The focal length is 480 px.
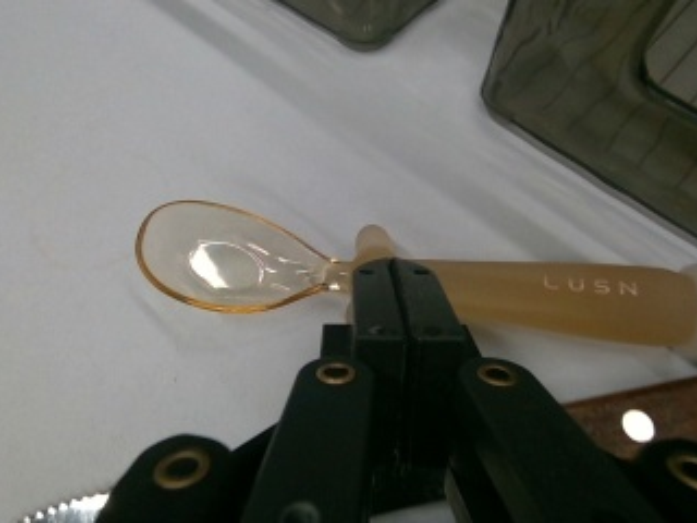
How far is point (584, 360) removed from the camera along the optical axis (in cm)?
10.9

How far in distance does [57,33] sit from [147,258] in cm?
10.3

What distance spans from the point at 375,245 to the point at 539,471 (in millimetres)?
77

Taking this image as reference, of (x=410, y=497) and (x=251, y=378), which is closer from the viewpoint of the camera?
(x=410, y=497)

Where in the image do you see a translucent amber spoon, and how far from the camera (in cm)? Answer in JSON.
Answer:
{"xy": [240, 264], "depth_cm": 12.2}

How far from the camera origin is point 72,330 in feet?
0.38

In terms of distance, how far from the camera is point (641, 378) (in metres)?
0.11

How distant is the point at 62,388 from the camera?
0.358 feet

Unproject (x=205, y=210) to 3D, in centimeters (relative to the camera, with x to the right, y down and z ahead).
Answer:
(-3.9, -1.4, 13.0)

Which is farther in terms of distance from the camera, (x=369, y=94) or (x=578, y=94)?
(x=369, y=94)

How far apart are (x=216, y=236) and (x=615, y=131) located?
10.4 cm

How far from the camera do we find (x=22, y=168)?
0.455 feet

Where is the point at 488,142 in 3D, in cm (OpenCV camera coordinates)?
(4.1, -3.5, 13.8)

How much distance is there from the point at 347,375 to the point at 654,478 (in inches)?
1.50

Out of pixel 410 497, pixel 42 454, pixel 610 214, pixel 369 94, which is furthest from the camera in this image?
pixel 369 94

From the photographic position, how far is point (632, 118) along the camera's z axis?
0.11 meters

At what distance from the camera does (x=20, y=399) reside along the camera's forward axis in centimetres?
10.8

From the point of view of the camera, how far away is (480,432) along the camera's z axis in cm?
6.1
